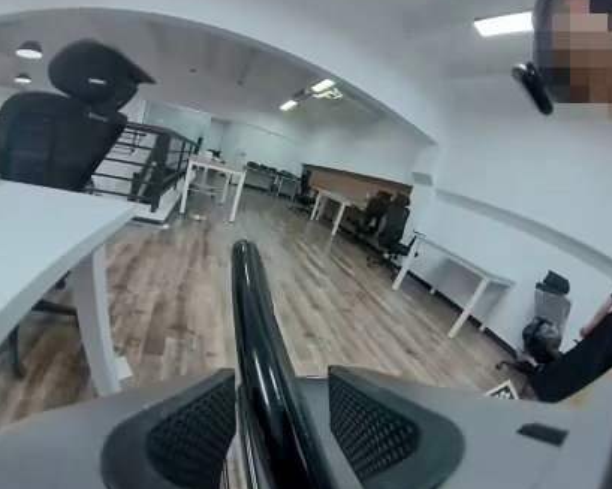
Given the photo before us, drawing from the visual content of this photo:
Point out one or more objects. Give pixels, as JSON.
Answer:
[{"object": "black office chair", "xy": [66, 130]}]

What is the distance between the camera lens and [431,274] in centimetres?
328.6

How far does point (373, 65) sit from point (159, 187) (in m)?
2.947

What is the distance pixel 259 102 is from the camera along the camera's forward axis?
5.373 m

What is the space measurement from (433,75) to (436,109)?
1.703ft

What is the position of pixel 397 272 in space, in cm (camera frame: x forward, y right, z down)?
(360.0, 150.9, 45.4)

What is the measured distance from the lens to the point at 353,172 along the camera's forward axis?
522.7cm

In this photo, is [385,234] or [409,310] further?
[385,234]

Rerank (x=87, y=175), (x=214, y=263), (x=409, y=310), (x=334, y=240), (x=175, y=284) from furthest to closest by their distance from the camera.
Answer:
(x=334, y=240) > (x=409, y=310) > (x=214, y=263) > (x=175, y=284) > (x=87, y=175)

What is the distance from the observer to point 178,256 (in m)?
1.743

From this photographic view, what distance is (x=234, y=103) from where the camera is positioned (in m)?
5.236

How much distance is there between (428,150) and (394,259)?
6.126 ft

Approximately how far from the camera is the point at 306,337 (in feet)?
4.532

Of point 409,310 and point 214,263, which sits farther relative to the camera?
point 409,310

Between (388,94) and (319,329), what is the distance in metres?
2.936

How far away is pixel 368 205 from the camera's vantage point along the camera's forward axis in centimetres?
413.5

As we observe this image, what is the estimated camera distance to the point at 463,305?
2.779m

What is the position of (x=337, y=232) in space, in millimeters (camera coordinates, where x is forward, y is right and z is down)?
(4915, 686, -264)
